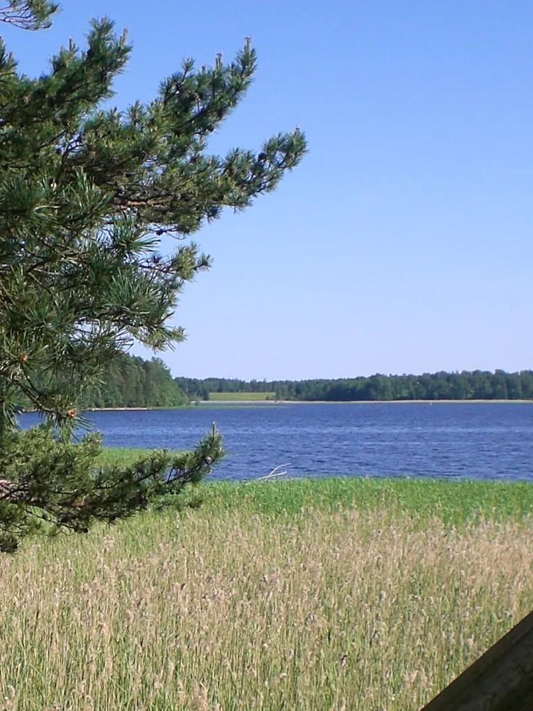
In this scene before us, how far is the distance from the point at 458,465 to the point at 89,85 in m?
64.9

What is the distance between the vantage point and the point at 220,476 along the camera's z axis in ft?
195

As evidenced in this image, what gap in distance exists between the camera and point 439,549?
17.6 meters

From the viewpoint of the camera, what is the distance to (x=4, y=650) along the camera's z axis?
1169cm

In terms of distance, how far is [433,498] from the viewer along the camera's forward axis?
111 feet

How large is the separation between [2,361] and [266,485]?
34.0 meters

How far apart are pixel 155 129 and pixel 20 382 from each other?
1482 millimetres

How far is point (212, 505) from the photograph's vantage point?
28851 mm

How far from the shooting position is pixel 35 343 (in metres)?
4.74

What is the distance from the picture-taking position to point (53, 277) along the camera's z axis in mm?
4846

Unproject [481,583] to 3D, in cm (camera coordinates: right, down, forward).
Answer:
(251, 265, 1534)

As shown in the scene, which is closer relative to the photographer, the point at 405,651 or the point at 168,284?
the point at 168,284

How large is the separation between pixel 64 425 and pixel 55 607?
8.14 m

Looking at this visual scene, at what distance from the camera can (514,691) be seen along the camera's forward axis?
2.36m

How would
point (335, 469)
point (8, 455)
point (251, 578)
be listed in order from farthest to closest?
point (335, 469) > point (251, 578) > point (8, 455)

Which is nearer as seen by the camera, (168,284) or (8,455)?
(168,284)

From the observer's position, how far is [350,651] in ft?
38.9

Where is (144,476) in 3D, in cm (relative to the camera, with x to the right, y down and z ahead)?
(-64, 64, 686)

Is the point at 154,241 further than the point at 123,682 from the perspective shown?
No

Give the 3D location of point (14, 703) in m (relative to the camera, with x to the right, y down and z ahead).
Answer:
(-2.03, 2.80, 10.31)

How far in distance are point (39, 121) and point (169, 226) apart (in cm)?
107

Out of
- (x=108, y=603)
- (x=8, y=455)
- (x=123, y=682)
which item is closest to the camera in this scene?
(x=8, y=455)

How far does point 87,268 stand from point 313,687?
6.84 meters
